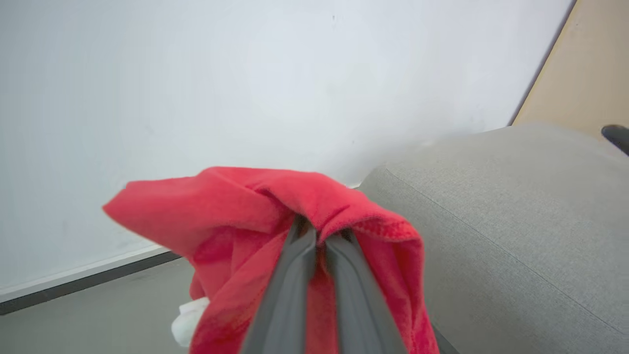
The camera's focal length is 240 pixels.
Compute the depth of the grey seat near [515, 197] in camera coordinates.
1: 86.4cm
2: 44.5cm
2
Could you estimate how far point [487, 282] is from the camera?
1: 112.4cm
2: 38.6cm
3: 65.9cm
4: 22.6cm
2
Which is nearer to us in this shot, point [185, 36] or point [538, 37]?
1: point [185, 36]
2: point [538, 37]
1
How far do you reckon the grey seat near [515, 197] is from point [121, 182]?
1: 78.9cm
2: 45.6cm
1
